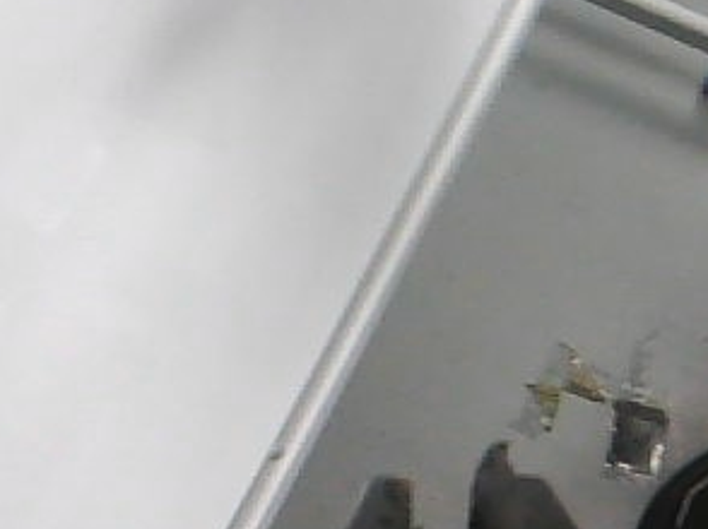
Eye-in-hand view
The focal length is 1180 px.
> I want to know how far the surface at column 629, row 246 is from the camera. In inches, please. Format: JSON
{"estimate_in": 45.5}
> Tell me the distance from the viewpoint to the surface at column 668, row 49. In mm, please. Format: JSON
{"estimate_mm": 1227}
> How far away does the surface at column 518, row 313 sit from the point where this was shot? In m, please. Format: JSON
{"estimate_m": 1.139}
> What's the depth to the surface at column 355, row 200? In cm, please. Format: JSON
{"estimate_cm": 42.7}
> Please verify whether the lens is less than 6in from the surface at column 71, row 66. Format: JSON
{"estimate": false}
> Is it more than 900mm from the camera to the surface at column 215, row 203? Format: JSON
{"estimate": false}
